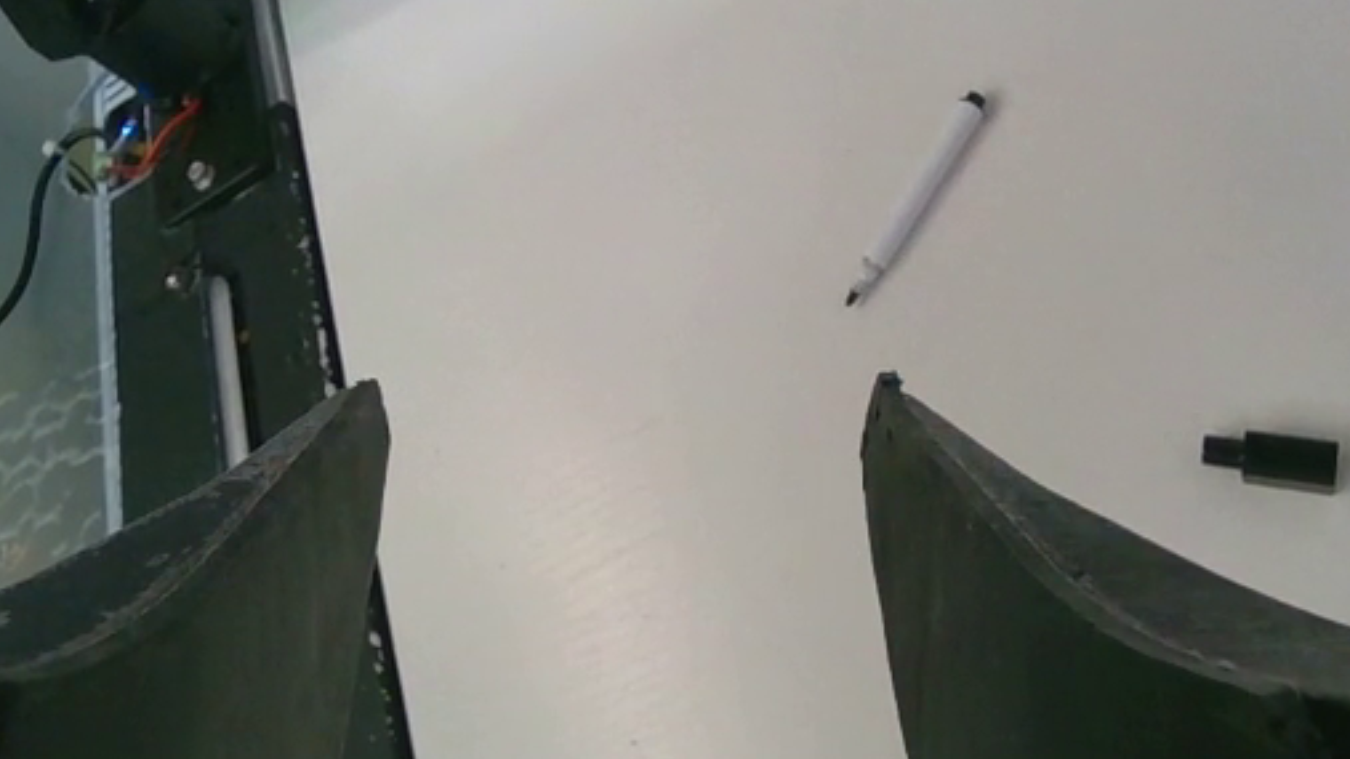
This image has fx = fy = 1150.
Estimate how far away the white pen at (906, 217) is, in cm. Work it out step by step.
Real size: about 8.7 cm
Endpoints: (854, 305), (979, 95)
Size in the image = sqrt((979 - 854)^2 + (305 - 95)^2) = 244 px
Depth = focal length * real size / size in the image = 1150 * 8.7 / 244 = 41.0 cm
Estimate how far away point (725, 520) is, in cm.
38.7
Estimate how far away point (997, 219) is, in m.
0.39
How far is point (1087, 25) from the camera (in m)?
0.40
